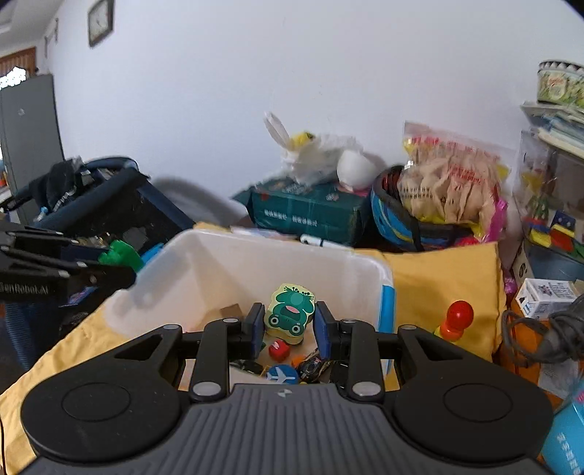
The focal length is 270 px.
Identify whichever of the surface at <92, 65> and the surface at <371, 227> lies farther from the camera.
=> surface at <92, 65>
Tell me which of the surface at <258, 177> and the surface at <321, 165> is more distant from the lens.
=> surface at <258, 177>
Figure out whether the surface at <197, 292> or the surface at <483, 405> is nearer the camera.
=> surface at <483, 405>
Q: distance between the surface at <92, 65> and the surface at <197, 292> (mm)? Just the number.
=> 1509
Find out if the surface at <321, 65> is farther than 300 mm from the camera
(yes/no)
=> Yes.
